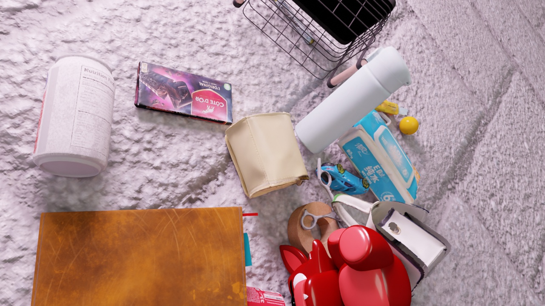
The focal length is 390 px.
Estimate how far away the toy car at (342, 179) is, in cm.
69.0
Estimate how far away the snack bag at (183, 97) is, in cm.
59.9
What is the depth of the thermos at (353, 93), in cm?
64.6
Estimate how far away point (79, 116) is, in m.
0.43
